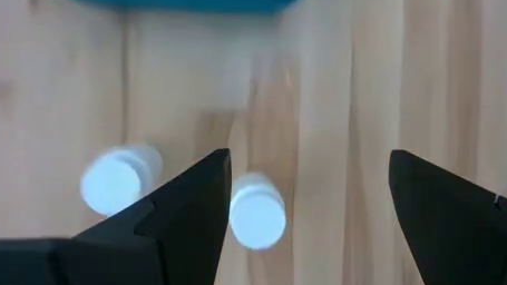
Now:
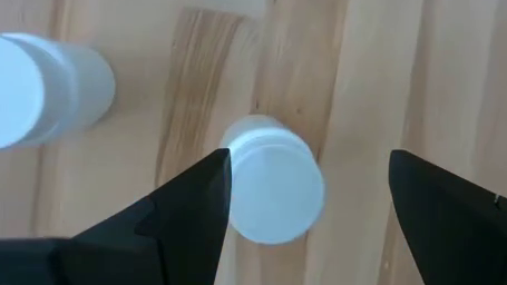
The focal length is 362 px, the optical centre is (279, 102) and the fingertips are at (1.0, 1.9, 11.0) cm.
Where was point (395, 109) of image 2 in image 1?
[339, 160]
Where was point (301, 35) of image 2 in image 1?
[273, 116]
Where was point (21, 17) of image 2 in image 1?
[106, 132]
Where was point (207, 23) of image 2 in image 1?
[214, 120]
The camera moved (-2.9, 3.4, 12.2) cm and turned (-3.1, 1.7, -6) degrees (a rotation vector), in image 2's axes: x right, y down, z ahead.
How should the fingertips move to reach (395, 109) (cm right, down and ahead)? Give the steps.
Match in image 1: (339, 160)
Lens distortion: small
With the camera's turn undone = (339, 160) rotated by (3.1, -1.7, 6) degrees = (322, 145)
Shift in x = 322 − 395 = -73 px
Pixels from centre = 322 − 279 = 43 px
Depth = (focal length × move right − pixels from centre × move ahead) / shift = (362 × (-2.9) − 43 × 12.2) / (-73) = (-1049.8 − 524.6) / (-73) = -1574.4 / (-73) = 21.6 cm
Right of the camera = (x − centre x) × depth / focal length = (395 − 279) × 21.6 / 362 = 6.9 cm
Down from the camera = (y − centre y) × depth / focal length = (109 − 102) × 21.6 / 362 = 0.4 cm
Offset = (right, down, depth) − fingertips = (6.9, 0.4, 21.6) − (1.0, 1.9, 11.0) = (5.9, -1.5, 10.6) cm
If I closed now, would that point be between the fingertips? no
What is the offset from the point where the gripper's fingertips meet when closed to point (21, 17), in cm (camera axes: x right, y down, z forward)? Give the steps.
Match in image 1: (106, 132)
Lens distortion: small
With the camera's turn undone = (106, 132) rotated by (3.1, -1.7, 6) degrees = (92, 94)
Shift in y = 94 − 17 = 77 px
Pixels from centre = 94 − 102 = -8 px
Depth = (focal length × move down − pixels from centre × move ahead) / shift = (362 × 3.4 − (-8) × 12.2) / 77 = (1230.8 − (-97.6)) / 77 = 1328.4 / 77 = 17.3 cm
Right of the camera ≈ -12.5 cm
Down from the camera ≈ -4.1 cm
Offset = (right, down, depth) − fingertips = (-12.5, -4.1, 17.3) − (1.0, 1.9, 11.0) = (-13.5, -6.0, 6.3) cm
If I closed now, would that point be between the fingertips? no
